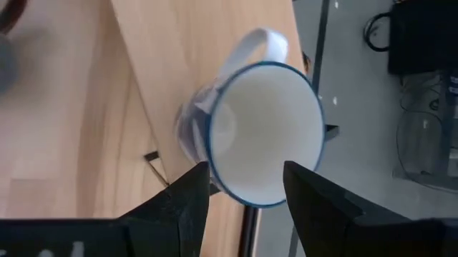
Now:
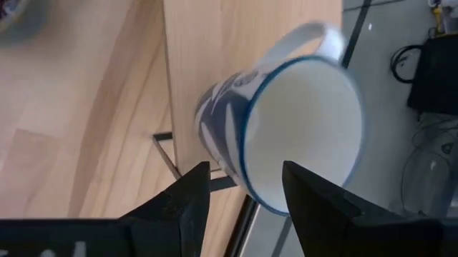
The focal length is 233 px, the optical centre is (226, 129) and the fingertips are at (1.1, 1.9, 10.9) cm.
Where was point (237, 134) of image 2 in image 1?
[205, 147]
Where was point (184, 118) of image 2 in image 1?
[166, 134]
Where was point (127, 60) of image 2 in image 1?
[104, 91]
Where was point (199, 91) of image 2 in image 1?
[174, 107]
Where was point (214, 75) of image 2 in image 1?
[185, 91]
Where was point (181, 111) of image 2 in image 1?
[162, 129]
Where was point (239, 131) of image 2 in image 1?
[206, 145]
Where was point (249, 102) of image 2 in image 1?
[209, 116]
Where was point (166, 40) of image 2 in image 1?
[133, 70]
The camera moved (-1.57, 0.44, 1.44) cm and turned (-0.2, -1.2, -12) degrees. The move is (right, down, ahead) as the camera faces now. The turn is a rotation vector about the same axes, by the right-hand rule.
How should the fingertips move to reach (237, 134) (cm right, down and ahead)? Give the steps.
Same point in image 1: (205, 147)
Lens distortion: small
With the camera's turn undone = (205, 147) rotated by (0.2, 1.2, 12) degrees = (207, 142)
Parallax in x = 207 − 237 = -30 px
Pixels from centre = 207 − 226 = -19 px
Depth = (focal length × move right − pixels from centre × move ahead) ÷ parallax = (233 × (-1.57) − (-19) × 1.44) ÷ (-30) = (-365.81 − (-27.36)) ÷ (-30) = -338.45 ÷ (-30) = 11.3 cm
Right of the camera = (x − centre x) × depth ÷ focal length = (237 − 226) × 11.3 ÷ 233 = 0.5 cm
Down from the camera = (y − centre y) × depth ÷ focal length = (134 − 129) × 11.3 ÷ 233 = 0.2 cm
From the fingertips = (right, down, depth) − fingertips = (0.5, 0.2, 11.3) − (1.1, 1.9, 10.9) = (-0.6, -1.7, 0.4) cm
Between the fingers? maybe
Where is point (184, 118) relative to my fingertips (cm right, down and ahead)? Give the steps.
Same point in image 1: (166, 134)
Lens distortion: small, but the parallax is too slight for a reliable depth
Estimated depth ≈ 20.3 cm
Right of the camera = (x − centre x) × depth ÷ focal length = (184 − 226) × 20.3 ÷ 233 = -3.7 cm
Down from the camera = (y − centre y) × depth ÷ focal length = (118 − 129) × 20.3 ÷ 233 = -1.0 cm
From the fingertips = (right, down, depth) − fingertips = (-3.7, -1.0, 20.3) − (1.1, 1.9, 10.9) = (-4.8, -2.9, 9.4) cm
Between the fingers? no
